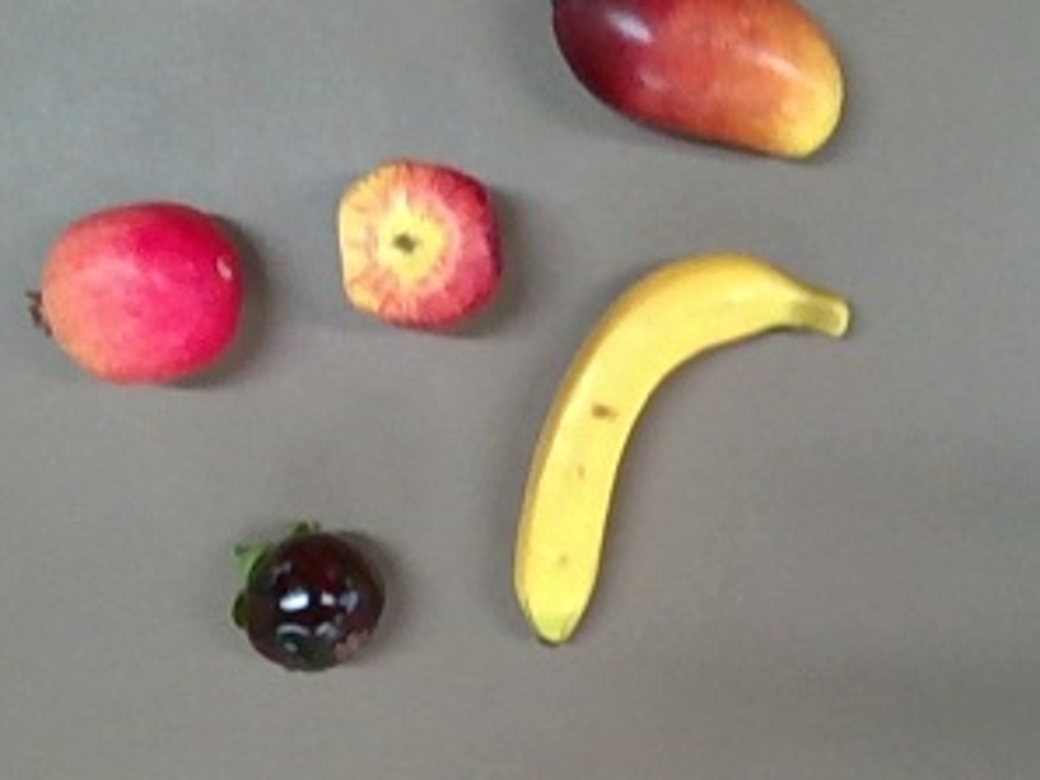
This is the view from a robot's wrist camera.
Tell me how wide the plain red fruit seen at (138, 299) is.
1. 10 inches
2. 3 inches
3. 5 inches
4. 7 inches
Answer: 2
Find the depth of the plain red fruit seen at (138, 299).
1. 39 inches
2. 21 inches
Answer: 2
The long curved yellow banana seen at (698, 306) is how far from the plain red fruit seen at (138, 299)?
1. 38 inches
2. 4 inches
3. 18 inches
4. 9 inches
Answer: 4
